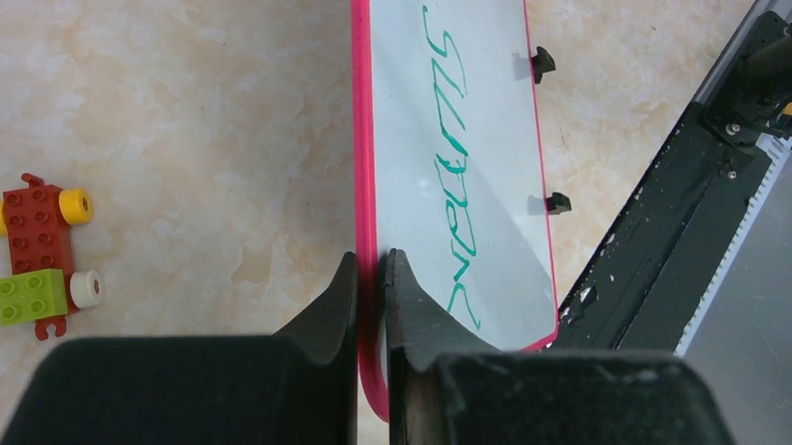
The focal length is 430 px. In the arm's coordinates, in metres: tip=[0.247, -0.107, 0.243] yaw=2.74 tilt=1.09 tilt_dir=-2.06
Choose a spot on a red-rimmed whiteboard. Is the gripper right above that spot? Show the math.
Red-rimmed whiteboard: at (448, 176)
Where the gripper would land: (375, 261)
Gap right in the image ≈ 0.041 m
Gap up in the image ≈ 0.045 m
Image right, in the arm's axes = (cos(yaw), sin(yaw)) = (cos(2.74), sin(2.74)) = (-0.920, 0.391)
Image up, in the arm's axes = (-sin(yaw), cos(yaw)) = (-0.391, -0.920)
Move = gap right × image right + gap up × image up = 0.041 × (-0.920, 0.391) + 0.045 × (-0.391, -0.920) = (-0.055, -0.025) m
Target = tip + move = (0.247, -0.107) + (-0.055, -0.025) = (0.192, -0.132) m
Distance to move = √((-0.055)² + (-0.025)²) = 0.060 m
Lined up (within 0.02 m)? 0.060 ≥ 0.02, so no
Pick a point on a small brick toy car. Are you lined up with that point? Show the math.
Small brick toy car: at (46, 290)
Where the gripper would land: (375, 261)
Gap right in the image ≈ -0.195 m
Gap up in the image ≈ -0.009 m
Image right, in the arm's axes = (cos(yaw), sin(yaw)) = (cos(2.74), sin(2.74)) = (-0.920, 0.391)
Image up, in the arm's axes = (-sin(yaw), cos(yaw)) = (-0.391, -0.920)
Move = gap right × image right + gap up × image up = -0.195 × (-0.920, 0.391) + (-0.009) × (-0.391, -0.920) = (0.183, -0.068) m
Target = tip + move = (0.247, -0.107) + (0.183, -0.068) = (0.430, -0.175) m
Distance to move = √(0.183² + (-0.068)²) = 0.195 m
Lined up (within 0.02 m)? 0.195 ≥ 0.02, so no
